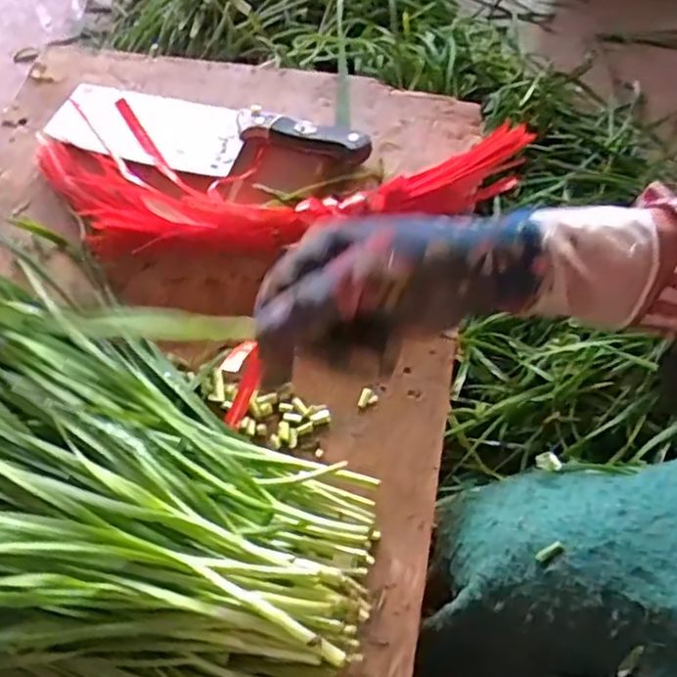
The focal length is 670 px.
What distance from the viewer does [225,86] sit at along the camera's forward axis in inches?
24.66

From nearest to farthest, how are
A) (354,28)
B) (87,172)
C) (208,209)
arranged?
(208,209)
(87,172)
(354,28)

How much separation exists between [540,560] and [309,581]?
15.5cm

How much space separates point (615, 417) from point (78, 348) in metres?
0.490

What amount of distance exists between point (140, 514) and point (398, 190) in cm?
30.4

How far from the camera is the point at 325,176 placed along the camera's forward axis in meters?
0.559

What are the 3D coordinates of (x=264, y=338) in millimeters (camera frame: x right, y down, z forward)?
(-33, 0, 302)

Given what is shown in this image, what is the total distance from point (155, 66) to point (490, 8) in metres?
0.831

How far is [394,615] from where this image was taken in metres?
0.409

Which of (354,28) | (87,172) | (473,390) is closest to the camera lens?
(87,172)

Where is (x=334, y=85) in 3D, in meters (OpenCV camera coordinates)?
(-0.004, -0.230, 0.608)

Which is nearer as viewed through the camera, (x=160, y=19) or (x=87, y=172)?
(x=87, y=172)

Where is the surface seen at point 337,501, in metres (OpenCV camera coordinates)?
(-0.001, 0.096, 0.395)

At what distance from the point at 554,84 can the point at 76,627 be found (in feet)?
3.380

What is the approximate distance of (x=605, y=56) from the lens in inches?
45.03

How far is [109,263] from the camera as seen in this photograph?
0.516m

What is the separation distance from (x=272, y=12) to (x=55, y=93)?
425 millimetres

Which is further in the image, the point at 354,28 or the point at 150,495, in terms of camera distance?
the point at 354,28

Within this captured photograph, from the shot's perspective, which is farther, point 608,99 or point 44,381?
point 608,99

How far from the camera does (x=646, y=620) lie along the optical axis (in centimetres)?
39.3

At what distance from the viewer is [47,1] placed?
1299mm

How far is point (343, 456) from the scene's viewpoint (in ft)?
1.503

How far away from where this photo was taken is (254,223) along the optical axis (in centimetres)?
50.1
